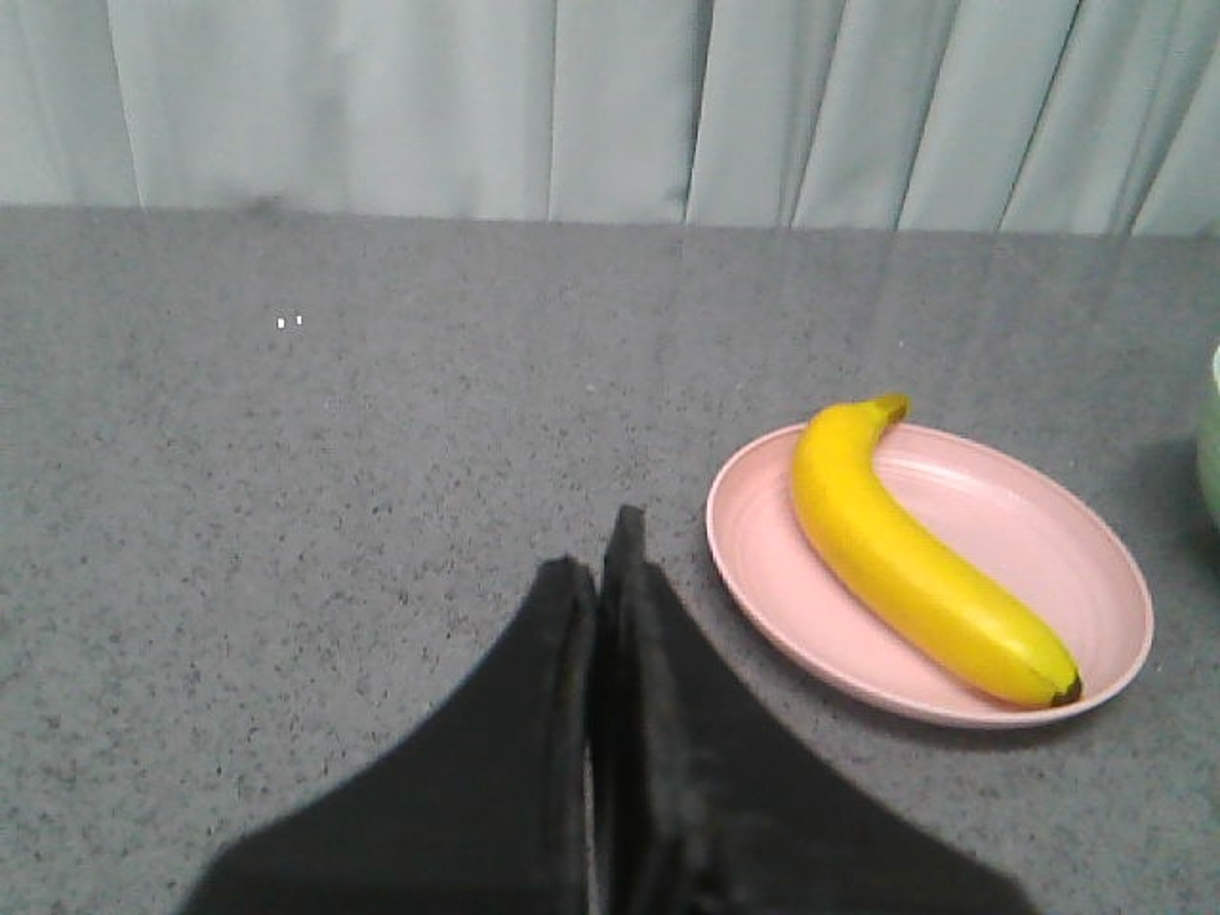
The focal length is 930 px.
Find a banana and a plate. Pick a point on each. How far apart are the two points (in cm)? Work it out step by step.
Banana: at (950, 610), depth ≈ 38.9 cm
Plate: at (1011, 519), depth ≈ 48.4 cm
Offset across the image ≈ 7.1 cm
Depth offset = 48.4 − 38.9 = 9.5 cm
Distance = √(offset across the image² + depth offset²) = √(7.1² + 9.5²) = 11.9 cm
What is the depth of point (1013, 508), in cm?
48.7
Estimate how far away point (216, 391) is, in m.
0.549
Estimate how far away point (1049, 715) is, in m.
0.358
